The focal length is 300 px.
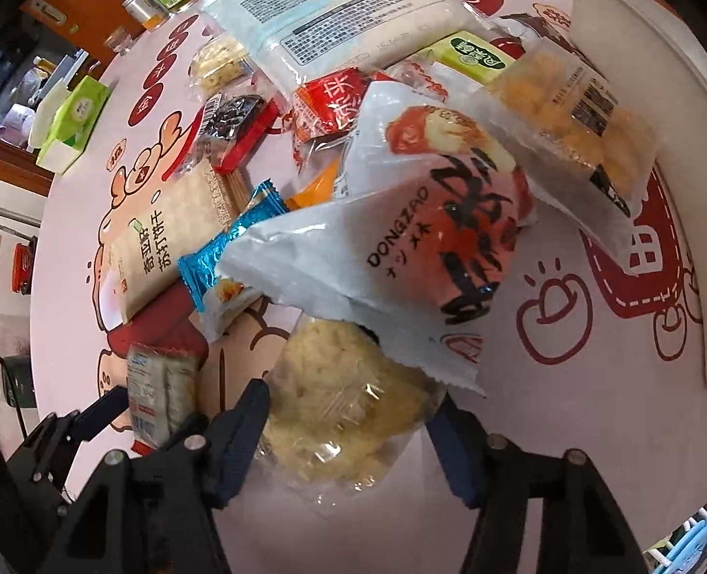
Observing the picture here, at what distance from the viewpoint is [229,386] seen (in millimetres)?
142

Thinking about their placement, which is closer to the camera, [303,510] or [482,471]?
[482,471]

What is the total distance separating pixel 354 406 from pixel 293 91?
0.536ft

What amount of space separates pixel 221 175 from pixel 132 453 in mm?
215

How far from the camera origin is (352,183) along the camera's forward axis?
92 mm

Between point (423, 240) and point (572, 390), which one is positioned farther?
point (572, 390)

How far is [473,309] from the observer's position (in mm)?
76

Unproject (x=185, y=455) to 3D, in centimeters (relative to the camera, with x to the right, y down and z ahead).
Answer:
(-4.7, 4.7, 6.3)

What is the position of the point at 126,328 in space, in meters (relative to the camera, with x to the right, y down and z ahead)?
(-0.167, 0.027, 0.169)

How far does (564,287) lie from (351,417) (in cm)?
11.2

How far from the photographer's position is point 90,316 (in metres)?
0.185

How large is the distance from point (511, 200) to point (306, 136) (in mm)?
97

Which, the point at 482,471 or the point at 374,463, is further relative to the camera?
the point at 374,463

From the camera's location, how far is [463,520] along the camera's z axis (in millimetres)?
105

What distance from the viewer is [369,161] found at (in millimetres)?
88

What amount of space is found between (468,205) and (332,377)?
0.070 metres

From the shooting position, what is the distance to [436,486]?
11.2 cm

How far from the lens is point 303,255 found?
76mm

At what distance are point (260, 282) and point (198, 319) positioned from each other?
102 millimetres

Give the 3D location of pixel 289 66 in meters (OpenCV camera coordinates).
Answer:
(-0.035, -0.127, 0.132)

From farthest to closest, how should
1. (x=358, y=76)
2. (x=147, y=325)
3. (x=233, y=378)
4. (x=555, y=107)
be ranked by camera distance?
1. (x=147, y=325)
2. (x=233, y=378)
3. (x=358, y=76)
4. (x=555, y=107)

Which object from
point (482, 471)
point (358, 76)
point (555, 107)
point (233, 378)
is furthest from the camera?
point (233, 378)

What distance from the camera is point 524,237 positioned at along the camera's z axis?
121mm
